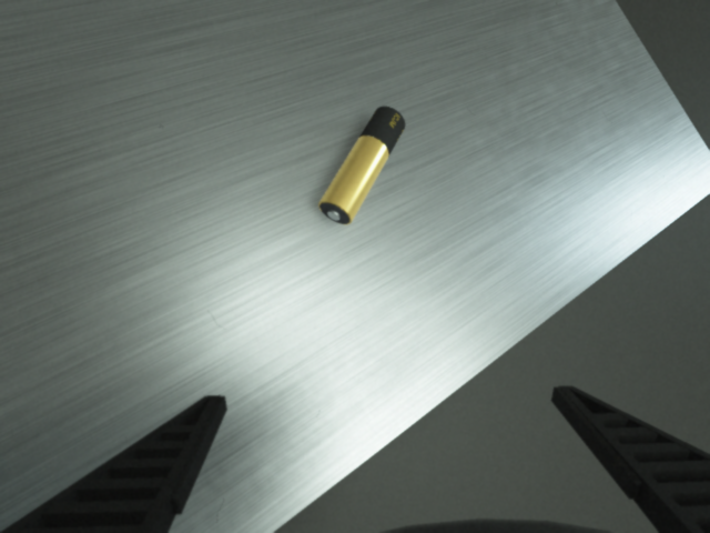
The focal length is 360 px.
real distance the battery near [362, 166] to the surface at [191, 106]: 6.8 centimeters
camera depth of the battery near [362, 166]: 13.4 centimeters
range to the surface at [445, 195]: 15.9 centimeters
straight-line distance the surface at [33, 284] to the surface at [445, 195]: 15.2 centimeters
